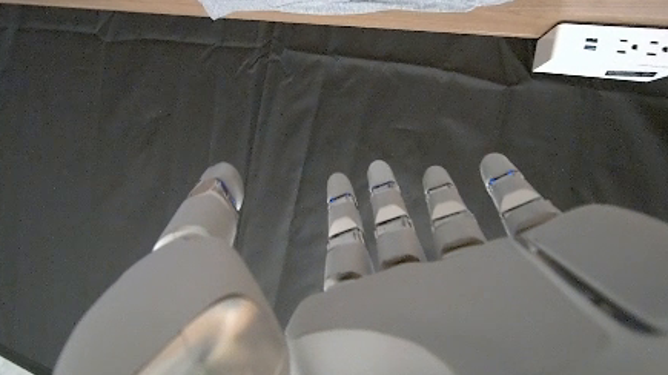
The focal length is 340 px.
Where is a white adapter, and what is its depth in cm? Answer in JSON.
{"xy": [639, 54], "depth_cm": 42.5}
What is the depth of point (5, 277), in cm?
85.4
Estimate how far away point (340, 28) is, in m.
0.60
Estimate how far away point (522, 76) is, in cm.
52.2
